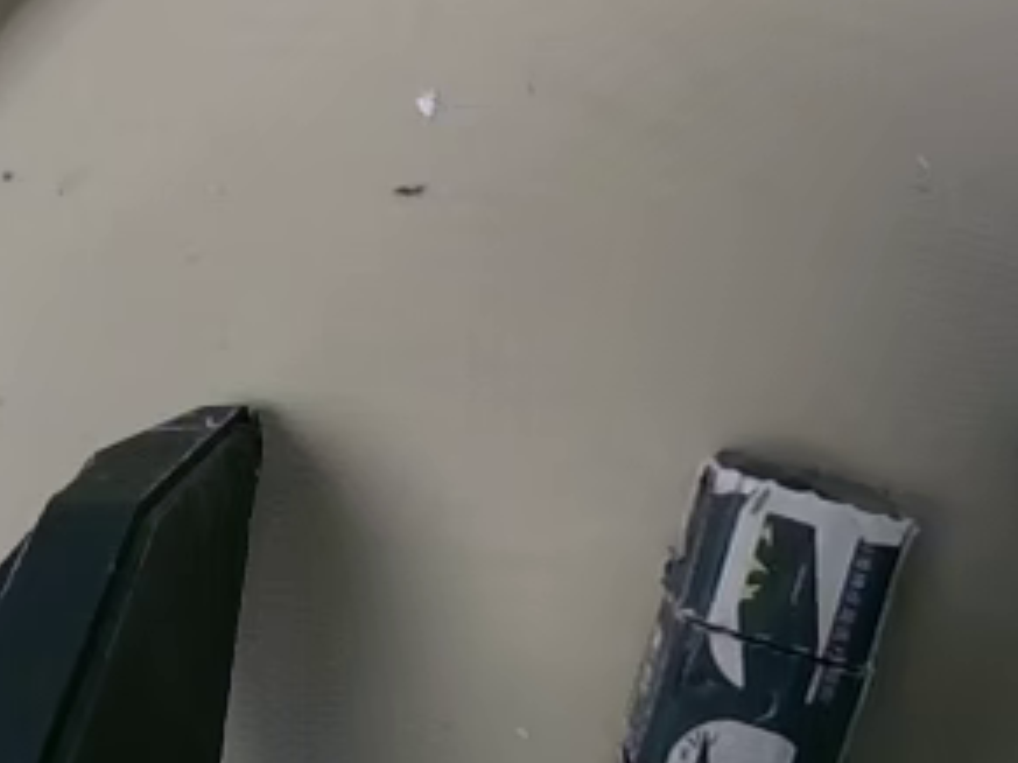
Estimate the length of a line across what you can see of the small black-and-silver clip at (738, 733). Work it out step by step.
True span ~ 1.7 cm
Edges: (632, 702), (836, 762)
Span in the image = sqrt((836 - 632)**2 + (762 - 702)**2) = 213 px
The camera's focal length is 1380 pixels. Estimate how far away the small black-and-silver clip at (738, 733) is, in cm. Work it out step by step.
Distance from the camera = focal length * true span / span in the image = 1380 * 1.7 / 213 = 11.0 cm
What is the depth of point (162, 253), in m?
0.120
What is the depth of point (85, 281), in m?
0.120
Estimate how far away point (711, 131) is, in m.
0.119
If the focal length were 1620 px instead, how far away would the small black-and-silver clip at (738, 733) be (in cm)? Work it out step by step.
Distance from the camera = focal length * true span / span in the image = 1620 * 1.7 / 213 = 12.9 cm
